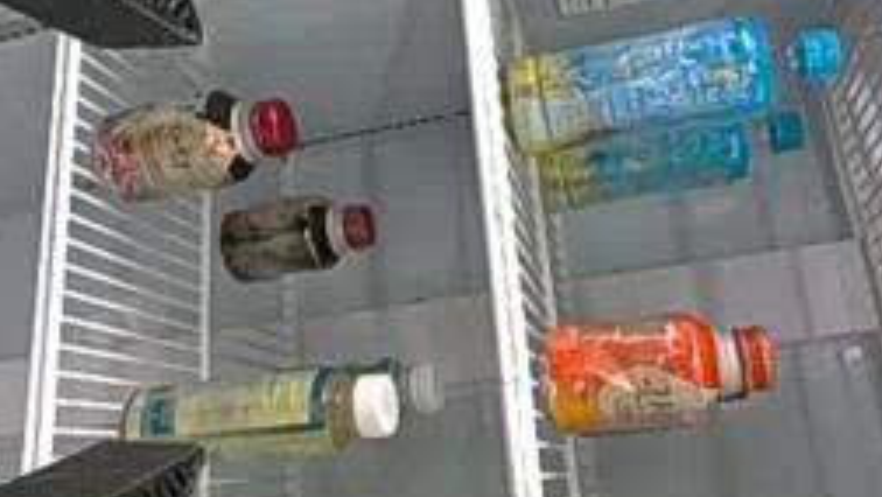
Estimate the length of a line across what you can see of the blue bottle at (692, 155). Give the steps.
Actual span ≈ 19.7 cm
Edge pixels: (545, 180), (804, 137)
Apparent span = √((804 − 545)² + (180 − 137)²) = 263 px
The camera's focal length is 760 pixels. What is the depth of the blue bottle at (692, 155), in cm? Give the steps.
Depth = focal length × actual span / apparent span = 760 × 19.7 / 263 = 56.9 cm
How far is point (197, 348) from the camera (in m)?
0.615
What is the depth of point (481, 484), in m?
0.704
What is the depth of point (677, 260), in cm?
74.1
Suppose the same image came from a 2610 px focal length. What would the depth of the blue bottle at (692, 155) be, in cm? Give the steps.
Depth = focal length × actual span / apparent span = 2610 × 19.7 / 263 = 195.5 cm
